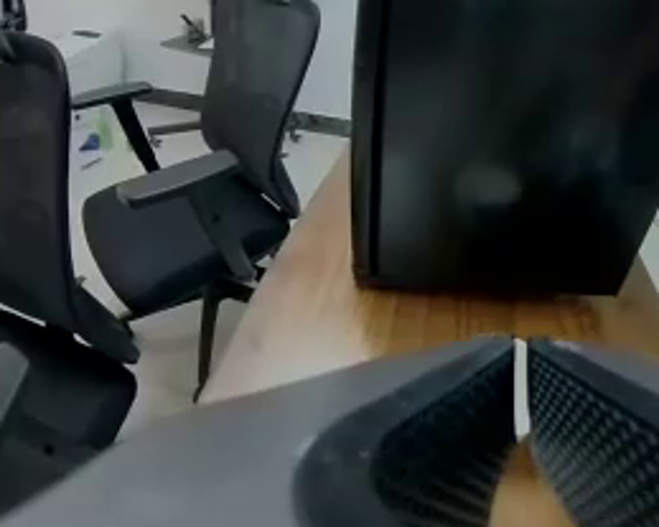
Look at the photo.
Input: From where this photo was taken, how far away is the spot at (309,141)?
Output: 2.403 m.
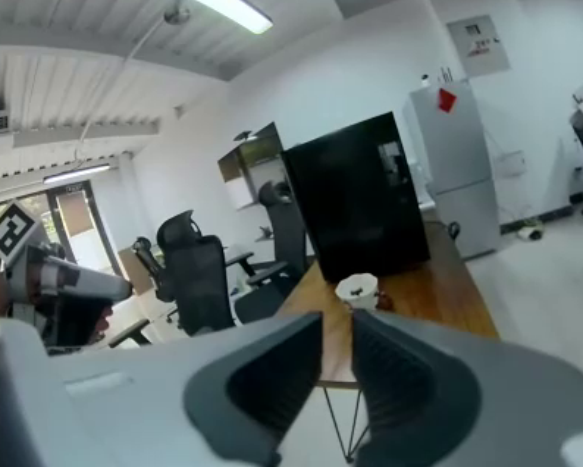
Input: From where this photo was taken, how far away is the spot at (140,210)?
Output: 4.379 m.
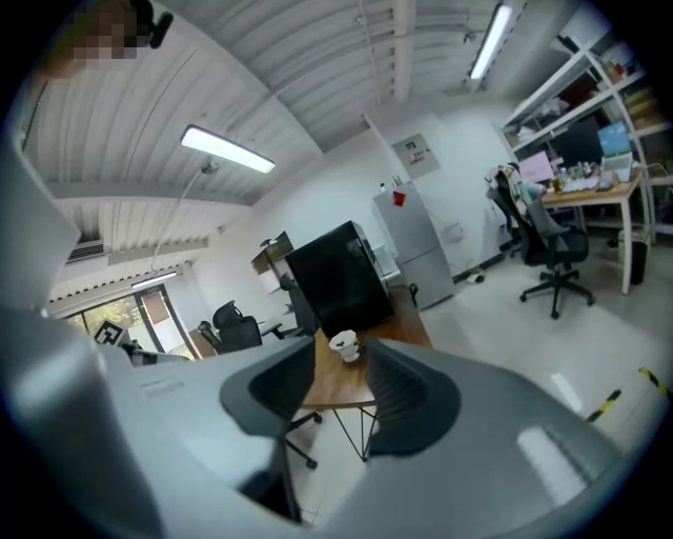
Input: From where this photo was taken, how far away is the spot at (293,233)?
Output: 2.651 m.
